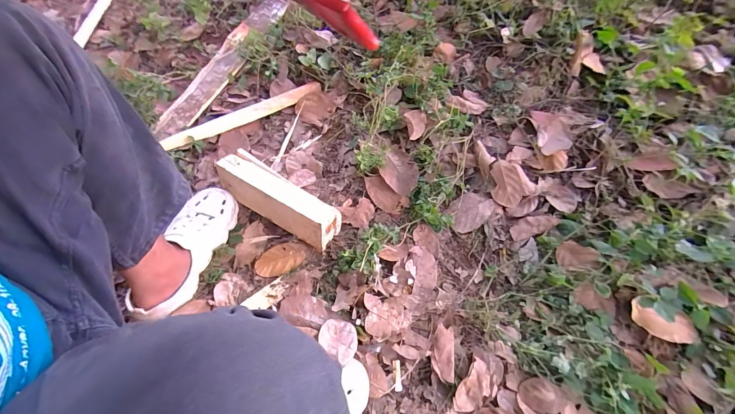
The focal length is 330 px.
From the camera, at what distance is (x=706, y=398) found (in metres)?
0.500

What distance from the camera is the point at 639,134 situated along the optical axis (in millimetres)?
766

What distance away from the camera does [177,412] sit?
0.137m

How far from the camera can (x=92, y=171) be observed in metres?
0.402

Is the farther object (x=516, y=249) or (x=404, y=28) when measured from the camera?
(x=404, y=28)

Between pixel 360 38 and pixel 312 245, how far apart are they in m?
0.404

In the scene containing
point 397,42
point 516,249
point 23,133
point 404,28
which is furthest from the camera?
point 404,28

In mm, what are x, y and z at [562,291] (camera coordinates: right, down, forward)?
(356, 154, 594)

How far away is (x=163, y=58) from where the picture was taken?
0.969 meters

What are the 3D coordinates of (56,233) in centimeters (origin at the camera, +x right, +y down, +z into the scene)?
(-34.2, 2.9, 35.8)

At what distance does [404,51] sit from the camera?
0.818 meters

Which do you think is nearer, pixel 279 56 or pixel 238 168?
pixel 238 168

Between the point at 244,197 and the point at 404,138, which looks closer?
the point at 244,197

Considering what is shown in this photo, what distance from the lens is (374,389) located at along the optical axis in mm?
548

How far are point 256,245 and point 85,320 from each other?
0.336 metres

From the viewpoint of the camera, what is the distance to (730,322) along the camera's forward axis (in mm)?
521

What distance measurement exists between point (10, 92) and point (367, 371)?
0.581 metres

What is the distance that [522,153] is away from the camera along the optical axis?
30.14 inches

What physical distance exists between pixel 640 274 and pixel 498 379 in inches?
12.59

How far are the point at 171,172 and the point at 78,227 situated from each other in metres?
0.172

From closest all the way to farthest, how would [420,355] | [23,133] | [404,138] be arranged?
[23,133], [420,355], [404,138]

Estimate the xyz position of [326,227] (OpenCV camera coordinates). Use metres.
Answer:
(-0.079, 0.040, 0.625)

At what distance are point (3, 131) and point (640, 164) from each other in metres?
1.055
